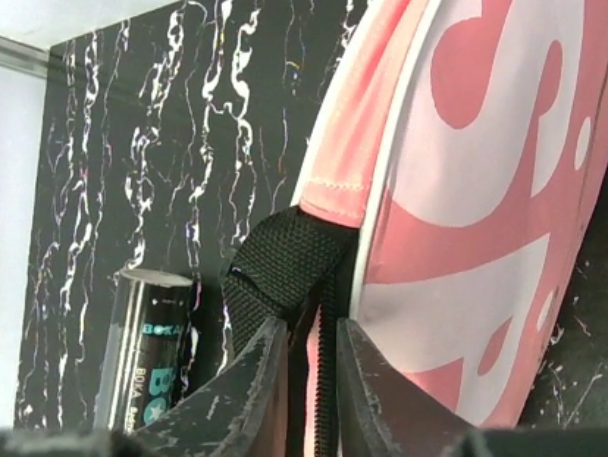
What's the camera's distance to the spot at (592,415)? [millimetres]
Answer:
About 312 millimetres from the camera.
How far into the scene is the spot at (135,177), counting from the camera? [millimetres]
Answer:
Close to 621 millimetres.
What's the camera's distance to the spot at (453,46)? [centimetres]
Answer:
14.8 centimetres from the camera.
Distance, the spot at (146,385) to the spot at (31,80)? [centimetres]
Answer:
That's roughly 49.9 centimetres.
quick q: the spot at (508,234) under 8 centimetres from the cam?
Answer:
no
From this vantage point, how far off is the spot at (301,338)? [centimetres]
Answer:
Roughly 14.2 centimetres.
